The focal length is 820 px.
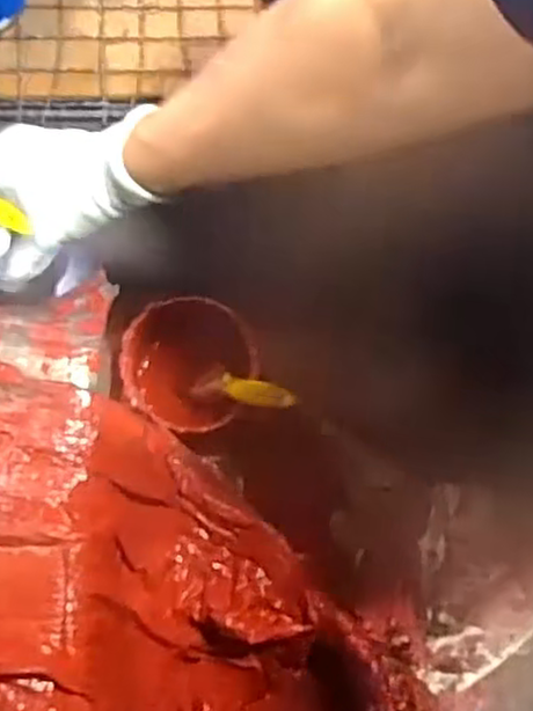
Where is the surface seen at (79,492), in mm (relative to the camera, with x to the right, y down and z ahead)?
(-108, 77, 491)

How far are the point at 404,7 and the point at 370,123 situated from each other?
0.213 ft

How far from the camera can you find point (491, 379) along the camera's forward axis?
2.585ft

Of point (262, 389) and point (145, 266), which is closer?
point (262, 389)

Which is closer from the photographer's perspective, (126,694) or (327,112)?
(327,112)

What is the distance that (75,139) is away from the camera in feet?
1.685

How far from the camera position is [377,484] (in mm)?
743

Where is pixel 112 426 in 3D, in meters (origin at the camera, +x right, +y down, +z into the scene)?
(-0.093, 0.041, 0.510)

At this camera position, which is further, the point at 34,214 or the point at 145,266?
the point at 145,266

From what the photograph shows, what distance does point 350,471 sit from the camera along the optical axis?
2.446 ft

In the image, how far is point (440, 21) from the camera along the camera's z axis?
28.5 cm

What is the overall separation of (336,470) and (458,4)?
0.520m

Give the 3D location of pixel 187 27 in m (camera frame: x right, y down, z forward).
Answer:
(-0.071, -0.293, 0.693)

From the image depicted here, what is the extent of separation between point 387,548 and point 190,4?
0.507 metres

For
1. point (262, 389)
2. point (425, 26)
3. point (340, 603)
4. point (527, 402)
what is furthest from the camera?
point (527, 402)

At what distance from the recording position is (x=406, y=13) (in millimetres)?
296

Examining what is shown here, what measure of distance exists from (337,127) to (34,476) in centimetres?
26.8

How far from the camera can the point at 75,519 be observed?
0.486 meters

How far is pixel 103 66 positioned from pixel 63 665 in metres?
0.459

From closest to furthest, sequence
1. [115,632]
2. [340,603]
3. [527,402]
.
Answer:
[115,632] → [340,603] → [527,402]

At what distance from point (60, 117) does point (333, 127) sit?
37.5 centimetres

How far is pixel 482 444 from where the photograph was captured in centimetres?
76.5

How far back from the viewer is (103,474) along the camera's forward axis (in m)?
0.501
